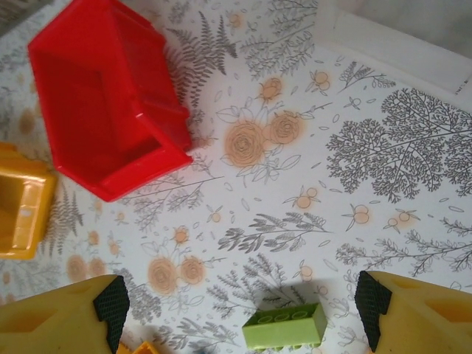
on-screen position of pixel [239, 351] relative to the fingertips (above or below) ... below
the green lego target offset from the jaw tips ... 5 cm to the right; 13 cm down; 8 cm forward
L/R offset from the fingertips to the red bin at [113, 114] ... 15 cm to the left
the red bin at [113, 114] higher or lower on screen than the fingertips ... higher
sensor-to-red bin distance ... 35 cm
